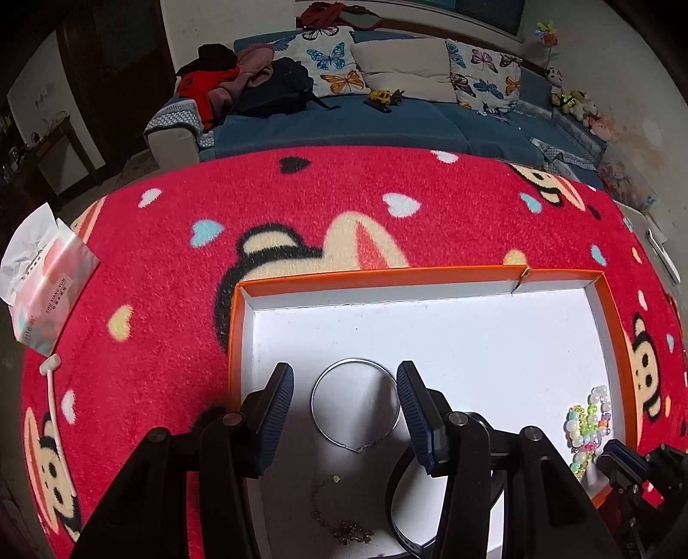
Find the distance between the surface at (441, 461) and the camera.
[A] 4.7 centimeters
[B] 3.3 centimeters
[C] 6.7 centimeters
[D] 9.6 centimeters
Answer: C
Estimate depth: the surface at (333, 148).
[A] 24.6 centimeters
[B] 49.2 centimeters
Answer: A
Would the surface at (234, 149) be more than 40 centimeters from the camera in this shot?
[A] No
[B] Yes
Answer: B
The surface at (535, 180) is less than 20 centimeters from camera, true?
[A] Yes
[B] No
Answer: B
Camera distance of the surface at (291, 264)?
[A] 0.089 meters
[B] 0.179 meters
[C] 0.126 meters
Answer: B
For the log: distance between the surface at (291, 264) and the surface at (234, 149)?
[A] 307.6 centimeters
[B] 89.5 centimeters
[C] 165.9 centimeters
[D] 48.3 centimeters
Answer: B
